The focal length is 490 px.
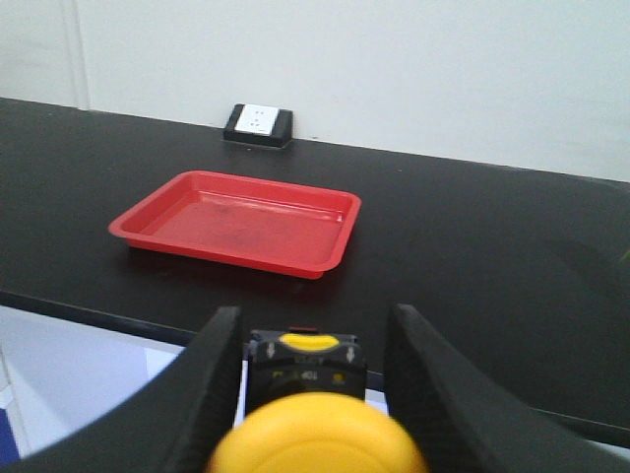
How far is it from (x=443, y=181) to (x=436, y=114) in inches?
7.63

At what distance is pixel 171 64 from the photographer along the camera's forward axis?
122.2 centimetres

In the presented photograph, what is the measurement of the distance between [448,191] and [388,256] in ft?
1.015

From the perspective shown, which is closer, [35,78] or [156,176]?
[156,176]

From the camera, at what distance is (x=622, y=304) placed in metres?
0.654

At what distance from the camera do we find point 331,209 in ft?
2.787

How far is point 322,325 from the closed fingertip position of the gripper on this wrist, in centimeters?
46.0

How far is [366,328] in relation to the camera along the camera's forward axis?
0.575m

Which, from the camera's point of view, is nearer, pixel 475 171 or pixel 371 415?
pixel 371 415

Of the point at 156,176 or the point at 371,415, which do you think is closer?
the point at 371,415

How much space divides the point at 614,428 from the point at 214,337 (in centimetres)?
51.6

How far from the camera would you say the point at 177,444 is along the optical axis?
65 millimetres

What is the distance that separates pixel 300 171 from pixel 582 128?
620 millimetres

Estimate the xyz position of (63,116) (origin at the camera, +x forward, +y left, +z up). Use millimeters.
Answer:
(1251, 639, 264)

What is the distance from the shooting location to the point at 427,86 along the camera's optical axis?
110.1cm

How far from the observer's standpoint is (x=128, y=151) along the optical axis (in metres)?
1.057

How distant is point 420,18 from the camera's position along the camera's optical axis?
1.043m

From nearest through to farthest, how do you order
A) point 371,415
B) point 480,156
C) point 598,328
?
point 371,415, point 598,328, point 480,156

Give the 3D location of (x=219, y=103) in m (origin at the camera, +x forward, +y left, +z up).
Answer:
(1.236, 0.241, 0.295)

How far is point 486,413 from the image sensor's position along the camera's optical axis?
0.243 ft

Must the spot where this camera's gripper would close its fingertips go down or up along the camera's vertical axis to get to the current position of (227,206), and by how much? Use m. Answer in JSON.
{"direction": "up", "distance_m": 0.054}

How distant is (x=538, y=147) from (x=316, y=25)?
1.871ft

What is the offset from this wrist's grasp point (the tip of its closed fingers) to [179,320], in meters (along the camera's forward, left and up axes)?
(0.449, 0.157, -0.087)

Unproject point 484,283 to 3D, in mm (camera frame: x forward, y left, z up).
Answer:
(678, -236, -87)

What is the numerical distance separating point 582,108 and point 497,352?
726 mm

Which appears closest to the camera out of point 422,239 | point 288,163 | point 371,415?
point 371,415

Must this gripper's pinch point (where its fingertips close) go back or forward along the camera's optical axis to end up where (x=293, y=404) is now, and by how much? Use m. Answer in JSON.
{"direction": "back", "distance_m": 0.036}
